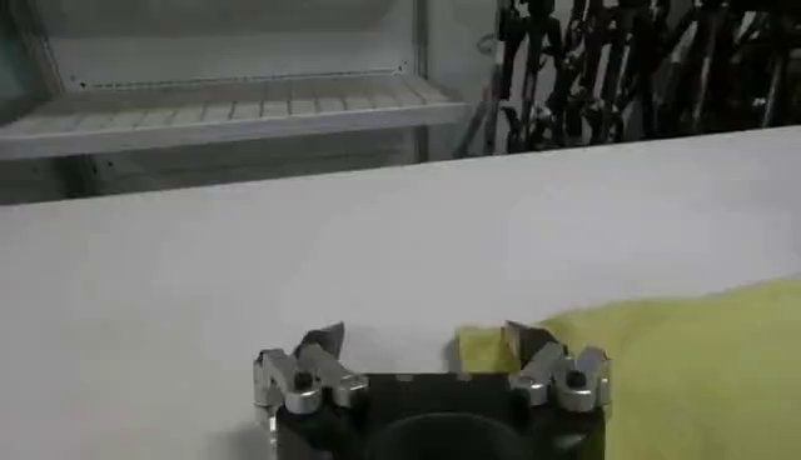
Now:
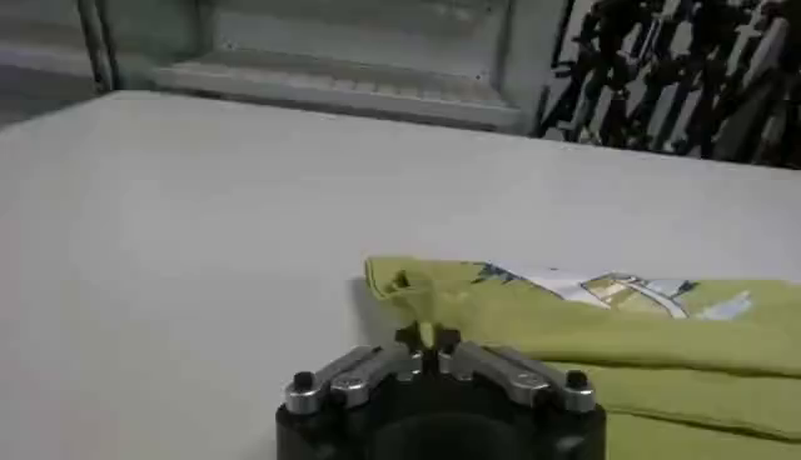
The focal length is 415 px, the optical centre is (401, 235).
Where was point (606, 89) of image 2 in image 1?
[545, 58]
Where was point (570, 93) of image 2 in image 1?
[505, 69]
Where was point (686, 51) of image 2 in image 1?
[616, 3]
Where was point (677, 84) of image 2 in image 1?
[611, 40]
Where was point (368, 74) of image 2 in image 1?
[273, 89]
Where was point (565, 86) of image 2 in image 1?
[496, 63]
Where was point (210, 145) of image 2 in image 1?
[43, 323]
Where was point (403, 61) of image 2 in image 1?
[310, 66]
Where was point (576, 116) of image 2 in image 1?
[515, 94]
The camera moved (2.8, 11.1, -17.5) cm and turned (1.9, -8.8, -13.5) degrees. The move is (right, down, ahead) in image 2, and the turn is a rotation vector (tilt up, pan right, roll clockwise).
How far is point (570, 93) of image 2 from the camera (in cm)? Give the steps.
Same point in image 1: (505, 69)
Lens distortion: small
With the camera's turn undone = (505, 69) rotated by (-1.9, 8.8, 13.5) degrees = (611, 113)
Parallax in x = 611 − 570 = 41 px
Pixels from centre = 611 − 401 = 210 px
Depth = (focal length × move right − pixels from centre × move ahead) / parallax = (415 × 2.8 − 210 × (-17.5)) / 41 = (1162 − (-3675)) / 41 = 4837 / 41 = 118.0 cm
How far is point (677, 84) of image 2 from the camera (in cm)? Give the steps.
Same point in image 1: (611, 40)
Lens distortion: small
With the camera's turn undone = (611, 40) rotated by (-1.9, 8.8, 13.5) degrees = (738, 104)
Parallax in x = 738 − 677 = 61 px
Pixels from centre = 738 − 401 = 337 px
Depth = (focal length × move right − pixels from centre × move ahead) / parallax = (415 × 2.8 − 337 × (-17.5)) / 61 = (1162 − (-5897.5)) / 61 = 7059.5 / 61 = 115.7 cm
